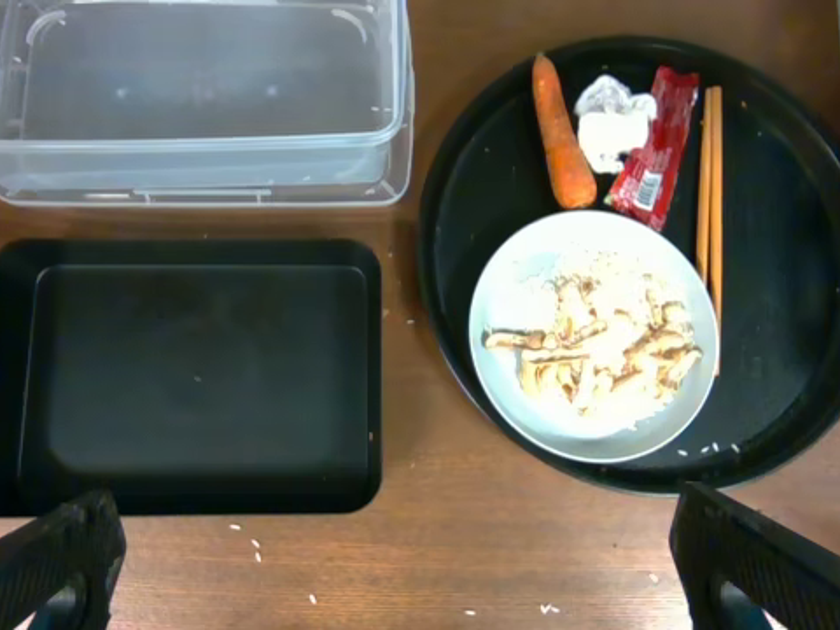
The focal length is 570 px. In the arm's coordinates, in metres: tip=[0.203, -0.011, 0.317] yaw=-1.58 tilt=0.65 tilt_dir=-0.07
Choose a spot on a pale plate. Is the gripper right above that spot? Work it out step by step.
Pale plate: pixel (541, 254)
Spot straight below the gripper: (382, 446)
Gap right in the image ≈ 0.120 m
Gap up in the image ≈ 0.144 m
Image right, in the arm's axes = (cos(yaw), sin(yaw)) = (cos(-1.58), sin(-1.58)) = (-0.009, -1.000)
Image up, in the arm's axes = (-sin(yaw), cos(yaw)) = (1.000, -0.009)
Move = gap right × image right + gap up × image up = 0.120 × (-0.009, -1.000) + 0.144 × (1.000, -0.009) = (0.143, -0.121) m
Goal = tip + move = (0.203, -0.011) + (0.143, -0.121) = (0.346, -0.132) m
Length of the move = √(0.143² + (-0.121)²) = 0.187 m
Lined up (within 0.02 m)? 0.187 ≥ 0.02, so no
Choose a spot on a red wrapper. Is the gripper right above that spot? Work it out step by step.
Red wrapper: pixel (657, 149)
Spot straight below the gripper: (382, 446)
Gap right in the image ≈ 0.216 m
Gap up in the image ≈ 0.233 m
Image right, in the arm's axes = (cos(yaw), sin(yaw)) = (cos(-1.58), sin(-1.58)) = (-0.009, -1.000)
Image up, in the arm's axes = (-sin(yaw), cos(yaw)) = (1.000, -0.009)
Move = gap right × image right + gap up × image up = 0.216 × (-0.009, -1.000) + 0.233 × (1.000, -0.009) = (0.231, -0.218) m
Goal = tip + move = (0.203, -0.011) + (0.231, -0.218) = (0.434, -0.229) m
Length of the move = √(0.231² + (-0.218)²) = 0.318 m
Lined up (within 0.02 m)? 0.318 ≥ 0.02, so no
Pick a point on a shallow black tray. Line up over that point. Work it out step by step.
Shallow black tray: pixel (175, 378)
Spot straight below the gripper: (382, 446)
Gap right in the image ≈ -0.151 m
Gap up in the image ≈ 0.047 m
Image right, in the arm's axes = (cos(yaw), sin(yaw)) = (cos(-1.58), sin(-1.58)) = (-0.009, -1.000)
Image up, in the arm's axes = (-sin(yaw), cos(yaw)) = (1.000, -0.009)
Move = gap right × image right + gap up × image up = -0.151 × (-0.009, -1.000) + 0.047 × (1.000, -0.009) = (0.048, 0.151) m
Goal = tip + move = (0.203, -0.011) + (0.048, 0.151) = (0.251, 0.140) m
Length of the move = √(0.048² + 0.151²) = 0.158 m
Lined up before the move (within 0.02 m)? 0.158 ≥ 0.02, so no
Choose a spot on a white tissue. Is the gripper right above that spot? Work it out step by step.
White tissue: pixel (611, 119)
Spot straight below the gripper: (382, 446)
Gap right in the image ≈ 0.173 m
Gap up in the image ≈ 0.248 m
Image right, in the arm's axes = (cos(yaw), sin(yaw)) = (cos(-1.58), sin(-1.58)) = (-0.009, -1.000)
Image up, in the arm's axes = (-sin(yaw), cos(yaw)) = (1.000, -0.009)
Move = gap right × image right + gap up × image up = 0.173 × (-0.009, -1.000) + 0.248 × (1.000, -0.009) = (0.246, -0.175) m
Goal = tip + move = (0.203, -0.011) + (0.246, -0.175) = (0.449, -0.186) m
Length of the move = √(0.246² + (-0.175)²) = 0.302 m
Lined up (within 0.02 m)? 0.302 ≥ 0.02, so no
